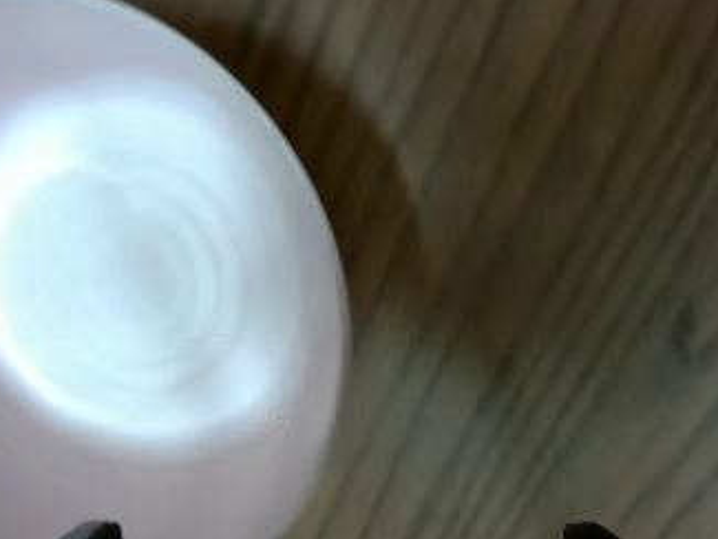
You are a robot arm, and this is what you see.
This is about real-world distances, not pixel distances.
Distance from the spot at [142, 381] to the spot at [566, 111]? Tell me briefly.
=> It comes to 11.6 cm.
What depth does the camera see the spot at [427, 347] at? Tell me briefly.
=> 16.6 cm.
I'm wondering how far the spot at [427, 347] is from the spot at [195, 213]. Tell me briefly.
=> Around 6.2 cm, point to point.
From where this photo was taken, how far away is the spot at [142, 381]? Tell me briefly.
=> Roughly 17.5 cm.
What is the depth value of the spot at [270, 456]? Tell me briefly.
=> Roughly 17.2 cm from the viewpoint.
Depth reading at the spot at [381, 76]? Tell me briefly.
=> I'd say 15.5 cm.
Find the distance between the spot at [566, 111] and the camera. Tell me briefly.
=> I'd say 15.1 cm.
